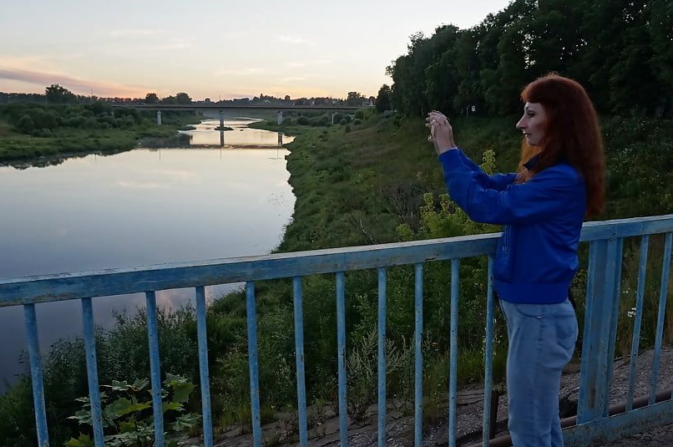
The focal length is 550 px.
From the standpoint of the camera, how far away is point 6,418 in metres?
6.33

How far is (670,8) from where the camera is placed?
16.7m

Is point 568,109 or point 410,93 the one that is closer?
point 568,109

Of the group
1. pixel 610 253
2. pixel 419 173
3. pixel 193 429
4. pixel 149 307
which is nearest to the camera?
pixel 149 307

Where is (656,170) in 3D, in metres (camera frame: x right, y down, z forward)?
(8.78, -1.44, 14.95)

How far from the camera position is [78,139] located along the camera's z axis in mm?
63753

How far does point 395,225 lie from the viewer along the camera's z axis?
49.6ft

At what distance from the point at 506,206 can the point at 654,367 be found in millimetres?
1744

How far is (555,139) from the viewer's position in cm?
200

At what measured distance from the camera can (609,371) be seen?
2758 millimetres

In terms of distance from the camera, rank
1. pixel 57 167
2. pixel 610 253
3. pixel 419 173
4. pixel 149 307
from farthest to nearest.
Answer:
pixel 57 167 > pixel 419 173 > pixel 610 253 > pixel 149 307

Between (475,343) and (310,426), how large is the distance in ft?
6.80

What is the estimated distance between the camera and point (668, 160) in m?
15.3

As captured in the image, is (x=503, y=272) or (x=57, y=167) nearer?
(x=503, y=272)

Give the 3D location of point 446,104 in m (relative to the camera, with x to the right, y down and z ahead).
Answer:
(8.00, -8.64, 39.92)

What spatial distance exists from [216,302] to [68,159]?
43.9 meters

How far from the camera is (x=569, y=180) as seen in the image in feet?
6.32

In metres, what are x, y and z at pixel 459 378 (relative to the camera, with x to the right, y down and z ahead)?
(1.12, 1.40, 5.00)

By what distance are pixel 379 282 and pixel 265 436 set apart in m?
3.32

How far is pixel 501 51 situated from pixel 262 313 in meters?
23.1

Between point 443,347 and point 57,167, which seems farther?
point 57,167

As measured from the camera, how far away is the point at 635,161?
15940mm

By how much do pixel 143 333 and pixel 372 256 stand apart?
24.4 feet
